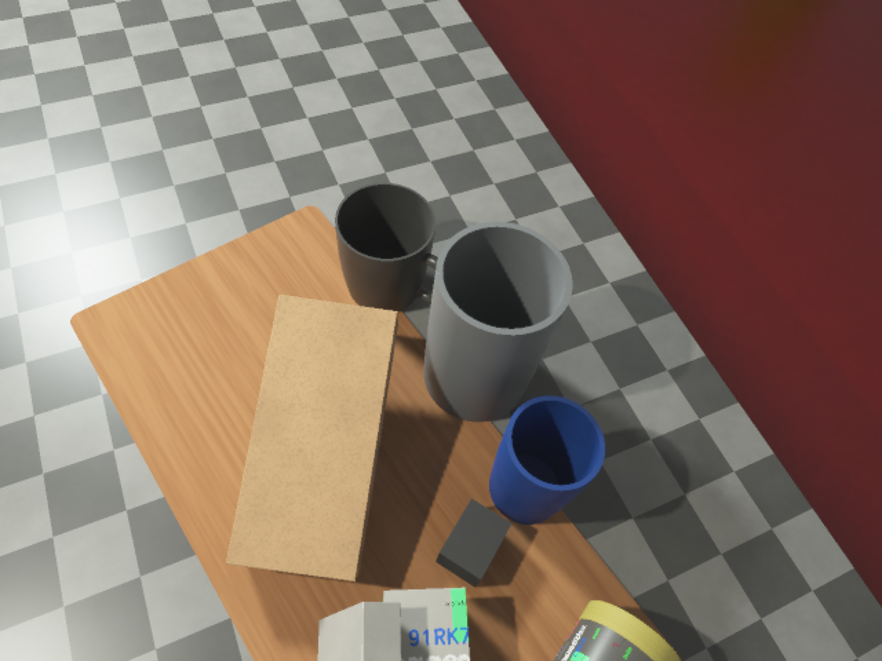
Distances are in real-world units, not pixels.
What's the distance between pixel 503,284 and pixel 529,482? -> 169 millimetres
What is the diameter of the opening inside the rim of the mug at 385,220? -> 78 millimetres
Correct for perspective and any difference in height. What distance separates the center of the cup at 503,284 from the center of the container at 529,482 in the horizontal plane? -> 107 millimetres
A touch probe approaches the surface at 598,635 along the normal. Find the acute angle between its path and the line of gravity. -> 43 deg
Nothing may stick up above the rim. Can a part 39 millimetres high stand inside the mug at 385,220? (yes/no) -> yes
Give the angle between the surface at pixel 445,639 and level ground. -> 0 deg
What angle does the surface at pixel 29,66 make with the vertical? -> 90 deg
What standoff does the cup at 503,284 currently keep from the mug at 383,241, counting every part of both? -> 10 millimetres
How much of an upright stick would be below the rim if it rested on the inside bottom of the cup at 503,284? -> 147 millimetres
